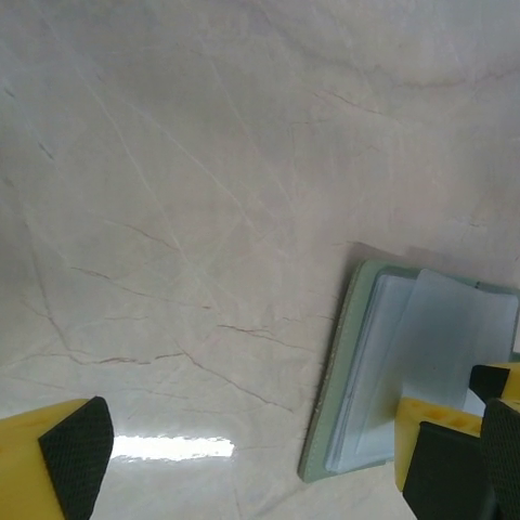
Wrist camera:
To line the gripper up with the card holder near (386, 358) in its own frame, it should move 0.043m to the right and 0.056m down.
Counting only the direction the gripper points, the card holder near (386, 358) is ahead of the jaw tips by 0.091m.
